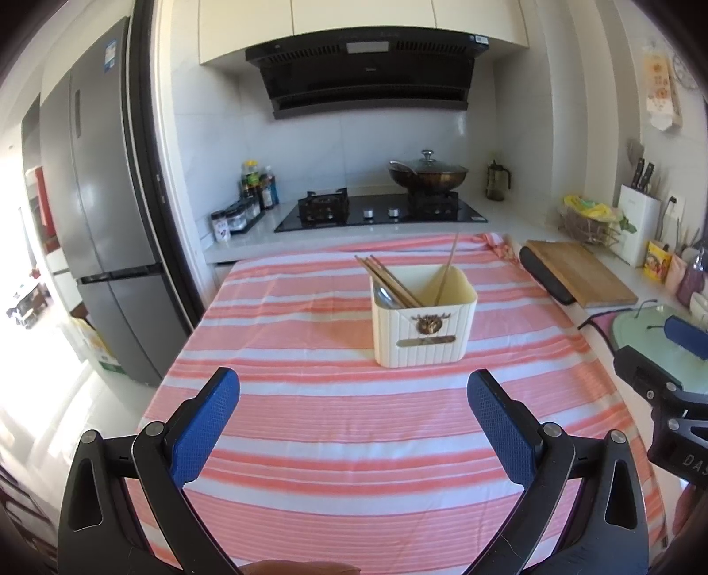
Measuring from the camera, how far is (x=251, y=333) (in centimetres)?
54.6

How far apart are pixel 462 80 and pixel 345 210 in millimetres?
792

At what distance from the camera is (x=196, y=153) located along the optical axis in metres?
0.762

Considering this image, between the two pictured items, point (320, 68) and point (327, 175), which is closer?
point (320, 68)

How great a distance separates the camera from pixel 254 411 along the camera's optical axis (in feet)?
1.263

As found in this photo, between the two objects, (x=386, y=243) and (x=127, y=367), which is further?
(x=127, y=367)

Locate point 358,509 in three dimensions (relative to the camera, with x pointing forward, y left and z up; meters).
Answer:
(0.250, -0.008, -0.259)

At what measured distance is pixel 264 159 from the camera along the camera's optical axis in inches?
47.38

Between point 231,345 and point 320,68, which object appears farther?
point 320,68

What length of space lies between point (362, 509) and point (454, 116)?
1.451 m

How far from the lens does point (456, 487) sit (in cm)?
25.7

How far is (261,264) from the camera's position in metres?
0.816

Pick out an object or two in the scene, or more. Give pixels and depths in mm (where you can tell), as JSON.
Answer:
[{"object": "metal spoon", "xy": [386, 295], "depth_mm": 462}, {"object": "grey fridge", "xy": [106, 212]}, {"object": "cream ribbed utensil holder", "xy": [424, 330], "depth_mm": 395}, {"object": "pink striped tablecloth", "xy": [310, 425], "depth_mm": 362}, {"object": "lone chopstick", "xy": [447, 270], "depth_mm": 469}]

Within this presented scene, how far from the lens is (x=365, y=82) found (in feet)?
2.909

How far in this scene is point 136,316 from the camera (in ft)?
3.199

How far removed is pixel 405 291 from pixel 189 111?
36.57 inches

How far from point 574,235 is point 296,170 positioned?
1237 millimetres

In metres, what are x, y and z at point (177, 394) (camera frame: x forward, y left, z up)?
(0.410, 0.325, -0.190)
